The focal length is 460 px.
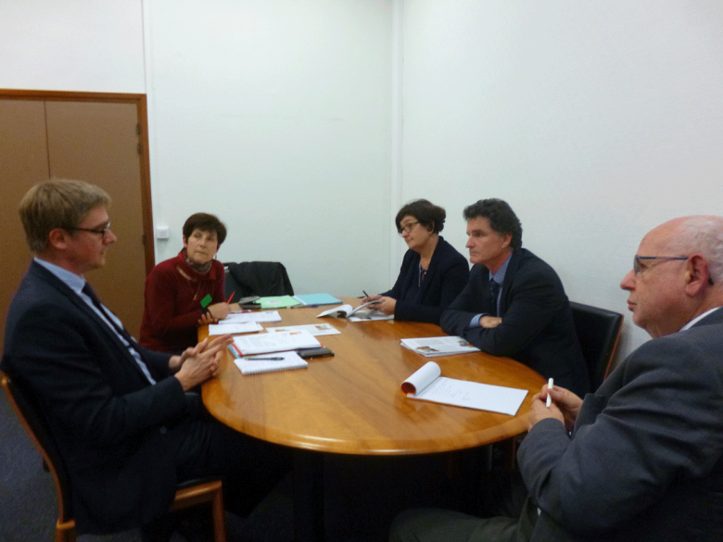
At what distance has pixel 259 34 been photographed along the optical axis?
160 inches

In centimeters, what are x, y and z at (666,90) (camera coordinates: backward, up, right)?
(-184, 73, 123)

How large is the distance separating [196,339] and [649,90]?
244 centimetres

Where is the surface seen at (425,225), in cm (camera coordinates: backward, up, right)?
(-263, 26, 37)

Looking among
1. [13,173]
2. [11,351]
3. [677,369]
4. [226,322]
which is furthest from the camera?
[13,173]

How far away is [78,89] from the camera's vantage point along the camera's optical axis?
12.2 ft

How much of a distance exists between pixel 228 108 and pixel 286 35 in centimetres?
86

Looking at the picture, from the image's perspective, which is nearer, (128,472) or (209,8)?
(128,472)

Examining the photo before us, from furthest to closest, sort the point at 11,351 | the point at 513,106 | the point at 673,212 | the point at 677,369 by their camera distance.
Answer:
the point at 513,106 > the point at 673,212 > the point at 11,351 > the point at 677,369

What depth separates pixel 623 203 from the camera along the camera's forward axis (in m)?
2.05

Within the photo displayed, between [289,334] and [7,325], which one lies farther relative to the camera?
[289,334]

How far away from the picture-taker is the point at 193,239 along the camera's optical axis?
245cm

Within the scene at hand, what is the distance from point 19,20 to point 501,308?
13.8ft

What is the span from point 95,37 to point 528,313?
3.99m

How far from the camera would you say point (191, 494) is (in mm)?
1271

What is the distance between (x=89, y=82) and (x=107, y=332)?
335 cm

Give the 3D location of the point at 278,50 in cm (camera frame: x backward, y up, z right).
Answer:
(-413, 199, -75)

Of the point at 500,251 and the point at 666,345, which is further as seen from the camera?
the point at 500,251

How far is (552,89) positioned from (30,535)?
10.5ft

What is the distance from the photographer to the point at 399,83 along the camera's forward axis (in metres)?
4.40

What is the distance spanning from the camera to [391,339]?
1997 mm

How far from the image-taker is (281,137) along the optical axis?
4215mm

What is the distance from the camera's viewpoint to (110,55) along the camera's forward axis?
3.76 metres
